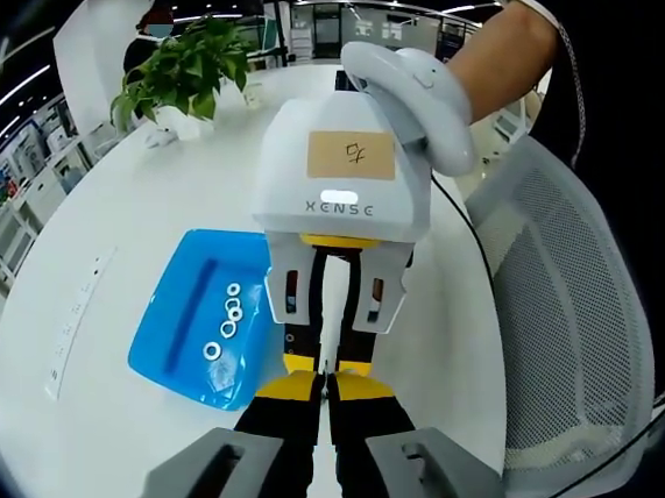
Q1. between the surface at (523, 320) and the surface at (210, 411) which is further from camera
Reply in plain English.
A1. Of the surface at (523, 320) and the surface at (210, 411), the more remote from the camera is the surface at (523, 320).

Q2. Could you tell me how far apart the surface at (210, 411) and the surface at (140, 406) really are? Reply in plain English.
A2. A straight line from the surface at (210, 411) to the surface at (140, 406) would be 0.092 metres long.

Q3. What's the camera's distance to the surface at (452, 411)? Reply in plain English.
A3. The depth of the surface at (452, 411) is 0.173 metres.

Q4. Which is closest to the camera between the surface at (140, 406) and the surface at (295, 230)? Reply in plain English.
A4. In the depth comparison of the surface at (140, 406) and the surface at (295, 230), the closer one is the surface at (295, 230).

